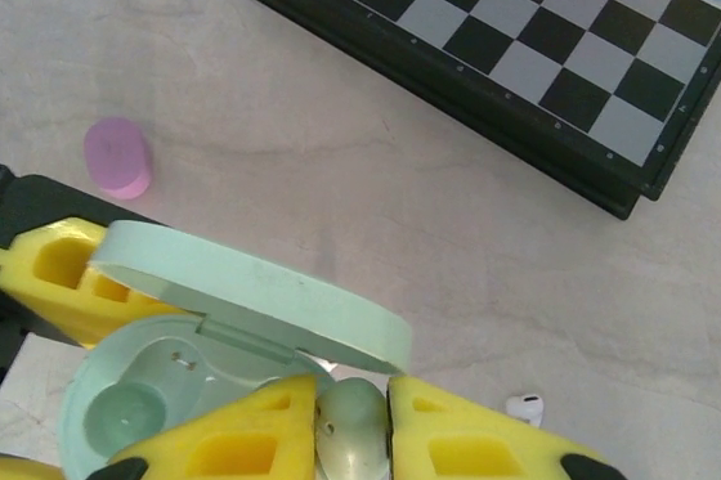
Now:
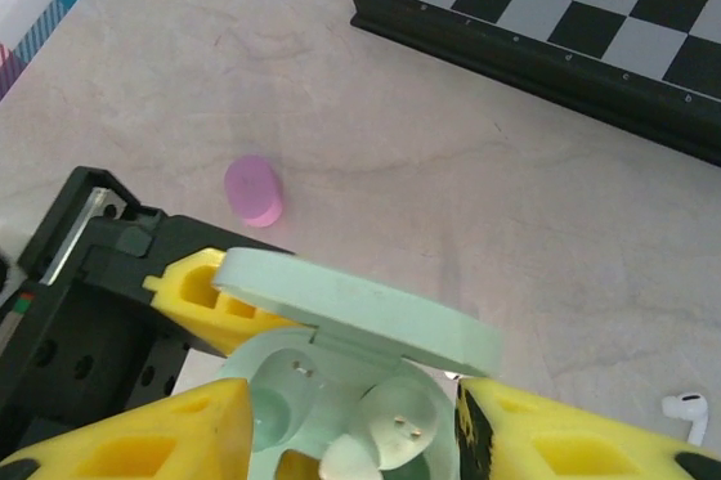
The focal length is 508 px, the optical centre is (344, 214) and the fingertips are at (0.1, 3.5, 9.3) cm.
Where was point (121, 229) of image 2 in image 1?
out of view
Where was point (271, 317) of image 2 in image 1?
[148, 301]
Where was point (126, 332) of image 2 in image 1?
out of view
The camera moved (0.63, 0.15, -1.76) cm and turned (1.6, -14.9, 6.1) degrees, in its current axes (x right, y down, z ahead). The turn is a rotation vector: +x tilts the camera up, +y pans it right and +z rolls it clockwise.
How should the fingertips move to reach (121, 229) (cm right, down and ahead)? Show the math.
In image 1: out of view, so can't triangulate
Depth by eye ≈ 13.3 cm
Right of the camera = (x − centre x) × depth ÷ focal length = (121 − 344) × 13.3 ÷ 508 = -5.8 cm
Down from the camera = (y − centre y) × depth ÷ focal length = (229 − 214) × 13.3 ÷ 508 = 0.4 cm
Offset = (right, down, depth) − fingertips = (-5.8, 0.4, 13.3) − (0.1, 3.5, 9.3) = (-5.9, -3.1, 4.0) cm
Between the fingers? no
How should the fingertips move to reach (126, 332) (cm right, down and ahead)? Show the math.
In image 1: out of view, so can't triangulate
Depth by eye ≈ 15.2 cm
Right of the camera = (x − centre x) × depth ÷ focal length = (126 − 344) × 15.2 ÷ 508 = -6.5 cm
Down from the camera = (y − centre y) × depth ÷ focal length = (332 − 214) × 15.2 ÷ 508 = 3.5 cm
Offset = (right, down, depth) − fingertips = (-6.5, 3.5, 15.2) − (0.1, 3.5, 9.3) = (-6.6, 0.0, 5.9) cm
Between the fingers? no
